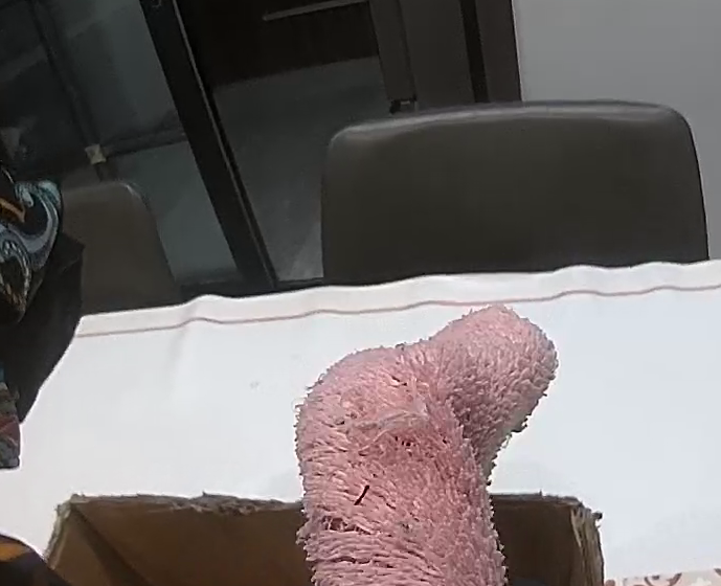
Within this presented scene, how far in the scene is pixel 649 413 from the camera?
419 mm

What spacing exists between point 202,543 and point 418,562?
229mm

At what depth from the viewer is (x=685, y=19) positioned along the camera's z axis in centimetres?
110.7

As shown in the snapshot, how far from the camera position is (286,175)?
8.096ft

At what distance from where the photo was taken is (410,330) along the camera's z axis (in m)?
0.54

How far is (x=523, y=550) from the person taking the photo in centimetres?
24.0

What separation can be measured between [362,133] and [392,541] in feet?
1.90

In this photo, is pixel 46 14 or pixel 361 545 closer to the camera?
pixel 361 545

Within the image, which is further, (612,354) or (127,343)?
(127,343)

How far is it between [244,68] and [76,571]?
11.427 ft

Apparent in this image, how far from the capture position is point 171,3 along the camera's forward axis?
1347 mm

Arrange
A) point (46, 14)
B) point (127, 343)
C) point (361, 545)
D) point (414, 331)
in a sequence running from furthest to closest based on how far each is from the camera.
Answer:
point (46, 14) → point (127, 343) → point (414, 331) → point (361, 545)

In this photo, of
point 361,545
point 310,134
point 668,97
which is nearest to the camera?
point 361,545

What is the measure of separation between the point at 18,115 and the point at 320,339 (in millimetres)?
1531

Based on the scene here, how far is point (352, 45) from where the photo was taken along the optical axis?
10.696 ft

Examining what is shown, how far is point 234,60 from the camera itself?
3.40m

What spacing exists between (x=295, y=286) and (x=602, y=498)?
155.8 centimetres

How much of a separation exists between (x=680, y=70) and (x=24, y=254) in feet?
4.46

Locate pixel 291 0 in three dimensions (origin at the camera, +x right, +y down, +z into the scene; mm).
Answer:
(-385, -1539, 3147)

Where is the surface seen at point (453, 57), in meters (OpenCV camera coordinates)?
(0.207, -0.556, 1.435)

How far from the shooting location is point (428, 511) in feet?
0.26

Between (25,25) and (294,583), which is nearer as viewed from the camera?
(294,583)

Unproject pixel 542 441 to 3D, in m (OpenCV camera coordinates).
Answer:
(0.125, 0.101, 0.425)
